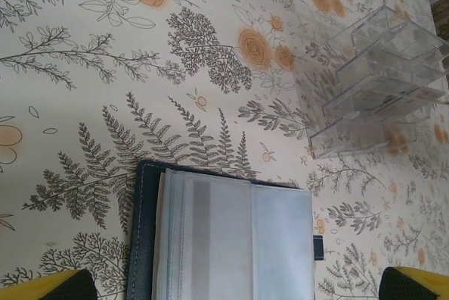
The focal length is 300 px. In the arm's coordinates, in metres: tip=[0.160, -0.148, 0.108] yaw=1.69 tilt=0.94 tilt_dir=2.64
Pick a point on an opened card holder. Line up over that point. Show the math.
Opened card holder: at (141, 242)
Where the gripper would land: (132, 271)
Gap right in the image ≈ 0.004 m
Gap up in the image ≈ 0.016 m
Image right, in the arm's axes = (cos(yaw), sin(yaw)) = (cos(1.69), sin(1.69)) = (-0.119, 0.993)
Image up, in the arm's axes = (-sin(yaw), cos(yaw)) = (-0.993, -0.119)
Move = gap right × image right + gap up × image up = 0.004 × (-0.119, 0.993) + 0.016 × (-0.993, -0.119) = (-0.016, 0.002) m
Goal = tip + move = (0.160, -0.148) + (-0.016, 0.002) = (0.144, -0.146) m
Length of the move = √((-0.016)² + 0.002²) = 0.016 m
Lined up already (within 0.02 m)? 0.016 < 0.02, so yes
